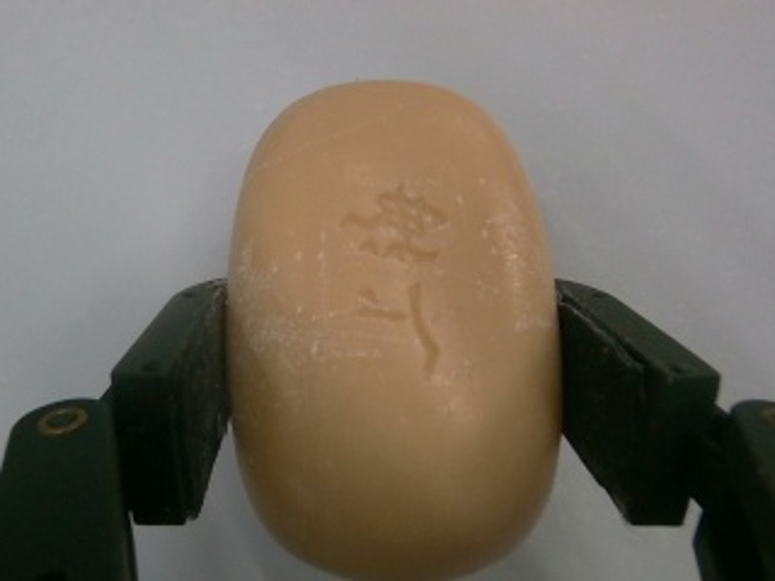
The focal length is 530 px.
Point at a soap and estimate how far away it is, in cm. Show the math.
Location: (393, 340)
Edges: (228, 329), (555, 329)
Size in the image = 555 − 228 = 327 px
True size ≈ 5.2 cm
Depth = focal length × true size ÷ size in the image = 530 × 5.2 ÷ 327 = 8.4 cm
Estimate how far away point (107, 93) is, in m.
0.15
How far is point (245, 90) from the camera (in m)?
0.15
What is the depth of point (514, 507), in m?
0.08
